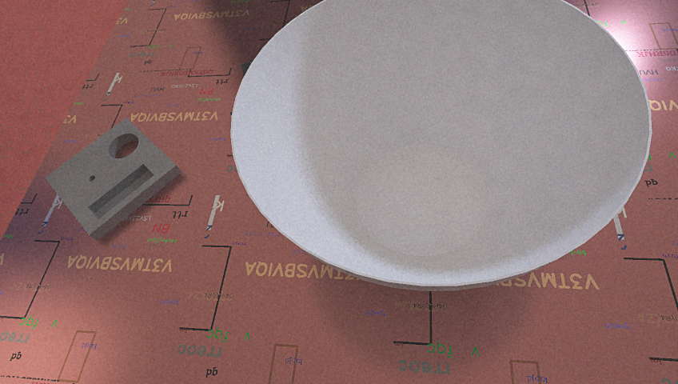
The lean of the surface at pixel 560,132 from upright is 30°.
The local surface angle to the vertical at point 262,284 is 90°.
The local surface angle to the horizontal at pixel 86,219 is 0°.
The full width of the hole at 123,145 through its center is 3.2 centimetres.
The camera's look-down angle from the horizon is 58°.
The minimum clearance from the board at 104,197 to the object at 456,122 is 14.1 centimetres.
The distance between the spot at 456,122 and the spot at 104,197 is 33.2 centimetres.
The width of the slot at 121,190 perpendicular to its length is 2.0 centimetres.
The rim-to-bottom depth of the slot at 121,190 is 1.1 centimetres.
